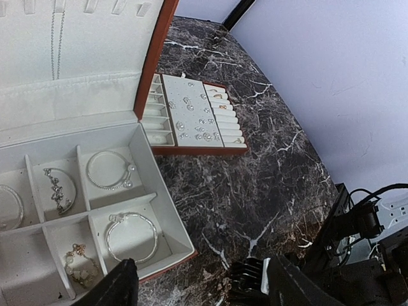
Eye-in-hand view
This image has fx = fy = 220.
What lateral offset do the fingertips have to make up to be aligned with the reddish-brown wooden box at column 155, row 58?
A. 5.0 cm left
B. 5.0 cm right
A. 5.0 cm left
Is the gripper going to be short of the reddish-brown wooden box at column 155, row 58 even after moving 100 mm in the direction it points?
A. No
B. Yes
B. Yes
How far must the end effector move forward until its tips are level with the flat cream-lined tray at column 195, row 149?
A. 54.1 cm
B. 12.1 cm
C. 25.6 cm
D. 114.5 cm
C. 25.6 cm
